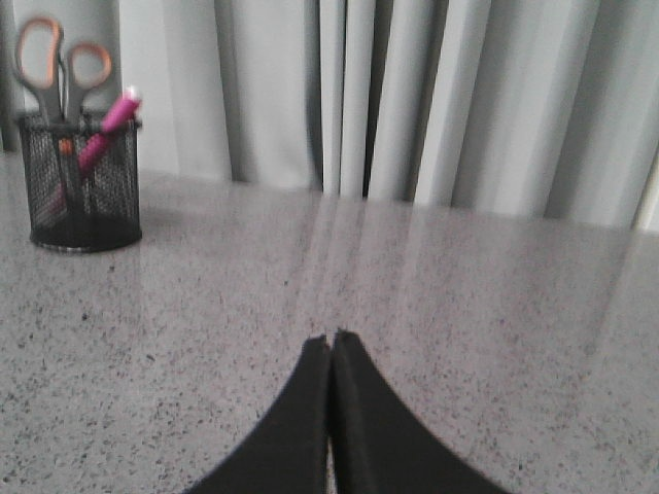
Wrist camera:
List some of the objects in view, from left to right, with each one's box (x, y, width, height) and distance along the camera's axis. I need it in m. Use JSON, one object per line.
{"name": "white curtain", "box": [0, 0, 659, 232], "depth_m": 0.581}
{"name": "scissors", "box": [15, 16, 97, 110], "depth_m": 0.415}
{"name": "black mesh pen holder", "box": [18, 113, 124, 139], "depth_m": 0.384}
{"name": "pink marker", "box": [48, 86, 93, 128], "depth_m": 0.406}

